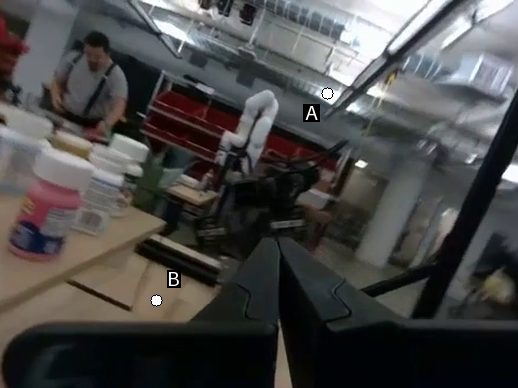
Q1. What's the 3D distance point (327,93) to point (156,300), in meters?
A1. 4.43 m

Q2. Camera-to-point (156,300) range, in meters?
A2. 0.59 m

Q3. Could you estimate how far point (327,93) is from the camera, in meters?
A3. 4.61 m

